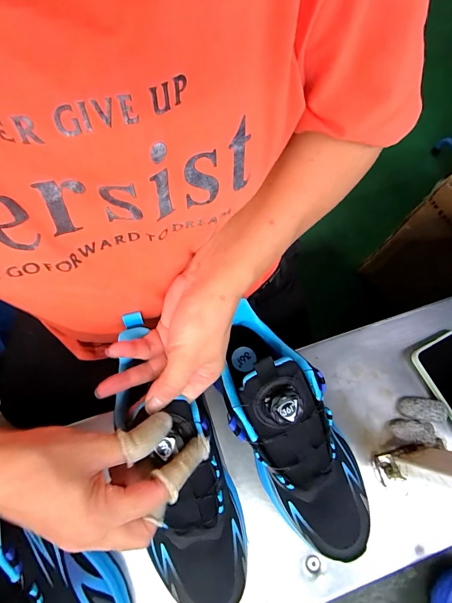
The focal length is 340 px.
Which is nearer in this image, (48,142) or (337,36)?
(48,142)

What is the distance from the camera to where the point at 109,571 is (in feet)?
1.021

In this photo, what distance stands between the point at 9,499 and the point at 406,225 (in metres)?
1.006

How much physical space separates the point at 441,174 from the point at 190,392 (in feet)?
5.143

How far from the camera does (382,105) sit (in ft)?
0.713

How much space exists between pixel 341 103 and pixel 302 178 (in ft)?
0.173

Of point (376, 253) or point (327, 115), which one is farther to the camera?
point (376, 253)

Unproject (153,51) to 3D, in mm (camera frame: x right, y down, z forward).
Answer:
(-28, -96, 129)

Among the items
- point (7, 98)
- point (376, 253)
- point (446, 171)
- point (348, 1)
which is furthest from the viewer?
point (446, 171)

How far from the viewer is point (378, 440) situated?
38.0cm

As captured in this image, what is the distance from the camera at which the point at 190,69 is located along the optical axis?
0.141 m

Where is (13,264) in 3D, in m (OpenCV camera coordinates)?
(-0.116, -0.020, 0.184)

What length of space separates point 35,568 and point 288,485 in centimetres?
20.9

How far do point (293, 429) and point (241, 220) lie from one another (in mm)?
175

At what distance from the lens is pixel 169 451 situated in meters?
0.255

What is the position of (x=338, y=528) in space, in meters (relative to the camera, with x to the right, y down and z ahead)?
(0.101, 0.203, 0.302)

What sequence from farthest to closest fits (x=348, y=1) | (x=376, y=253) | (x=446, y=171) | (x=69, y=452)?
1. (x=446, y=171)
2. (x=376, y=253)
3. (x=69, y=452)
4. (x=348, y=1)

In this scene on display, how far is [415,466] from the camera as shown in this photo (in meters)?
0.335

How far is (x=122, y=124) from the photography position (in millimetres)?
142

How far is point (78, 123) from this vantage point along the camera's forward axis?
0.452 feet

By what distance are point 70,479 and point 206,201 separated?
18.3 centimetres

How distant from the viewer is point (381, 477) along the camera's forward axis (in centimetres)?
36.5

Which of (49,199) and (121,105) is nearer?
(121,105)
